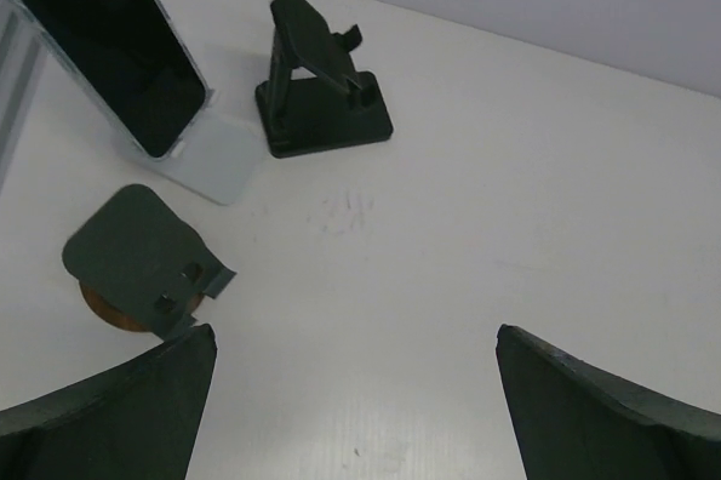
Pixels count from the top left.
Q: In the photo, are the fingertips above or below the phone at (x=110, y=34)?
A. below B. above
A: A. below
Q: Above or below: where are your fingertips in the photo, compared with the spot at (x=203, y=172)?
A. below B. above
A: A. below
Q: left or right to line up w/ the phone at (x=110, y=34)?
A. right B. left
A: B. left
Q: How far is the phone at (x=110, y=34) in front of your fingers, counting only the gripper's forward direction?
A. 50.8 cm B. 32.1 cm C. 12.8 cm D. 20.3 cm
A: D. 20.3 cm
